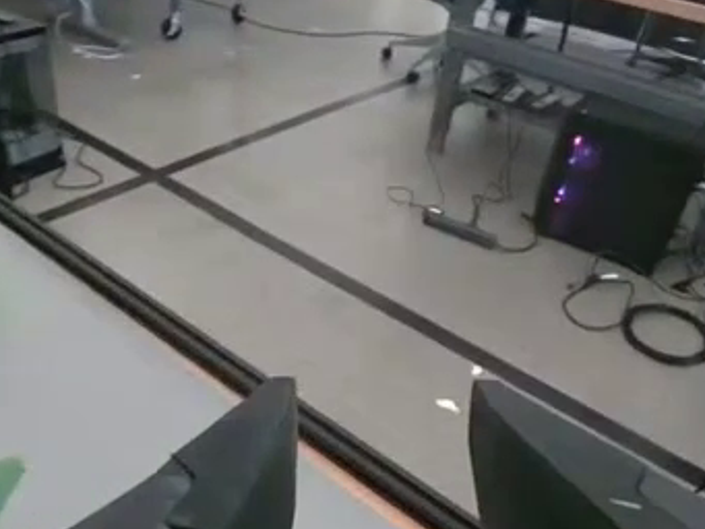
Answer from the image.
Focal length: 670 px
* **d(point [397, 445], point [232, 286]) (m):** 0.76
* **closer to viewer point [402, 38] vs point [135, 445]:** point [135, 445]
* **distance camera to point [319, 344] (m):** 1.93
